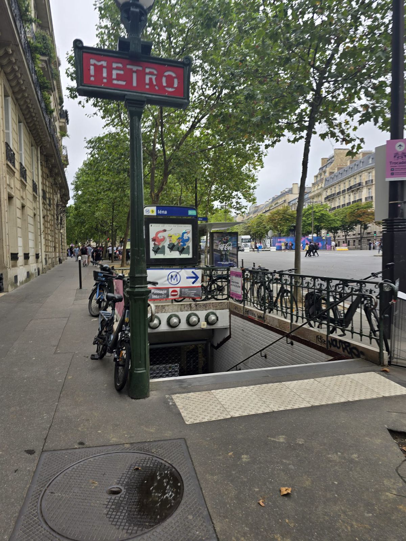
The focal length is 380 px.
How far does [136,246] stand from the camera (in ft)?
14.2

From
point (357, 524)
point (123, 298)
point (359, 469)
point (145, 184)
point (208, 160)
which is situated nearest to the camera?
point (357, 524)

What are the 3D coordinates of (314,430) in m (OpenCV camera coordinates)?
(1.03, 1.48, 3.51)

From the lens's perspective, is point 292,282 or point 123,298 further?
point 292,282

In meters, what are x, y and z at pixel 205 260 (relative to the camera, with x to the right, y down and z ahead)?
(0.17, -0.65, 25.72)

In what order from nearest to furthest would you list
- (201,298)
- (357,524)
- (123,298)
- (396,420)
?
(357,524) < (396,420) < (123,298) < (201,298)

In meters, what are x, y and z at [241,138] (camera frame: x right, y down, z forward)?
(1.25, -4.31, 12.44)

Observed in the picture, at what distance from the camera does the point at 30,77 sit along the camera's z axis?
16.1 m

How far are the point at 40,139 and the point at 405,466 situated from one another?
24698 mm

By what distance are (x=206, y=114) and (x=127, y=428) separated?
15911 mm

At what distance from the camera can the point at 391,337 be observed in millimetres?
5387

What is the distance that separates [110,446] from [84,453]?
0.73 feet

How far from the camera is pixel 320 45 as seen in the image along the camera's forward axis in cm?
938

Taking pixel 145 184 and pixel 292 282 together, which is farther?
pixel 145 184

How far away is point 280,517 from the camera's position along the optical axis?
2408 millimetres

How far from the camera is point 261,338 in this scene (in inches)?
361

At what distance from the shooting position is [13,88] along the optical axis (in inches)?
626

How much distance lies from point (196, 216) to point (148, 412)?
5888mm

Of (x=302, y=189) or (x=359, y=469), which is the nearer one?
(x=359, y=469)

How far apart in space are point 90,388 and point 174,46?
1474 centimetres

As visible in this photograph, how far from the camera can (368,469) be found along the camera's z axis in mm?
2920

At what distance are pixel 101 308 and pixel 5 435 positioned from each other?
195 inches

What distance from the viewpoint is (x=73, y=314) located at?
9.77m
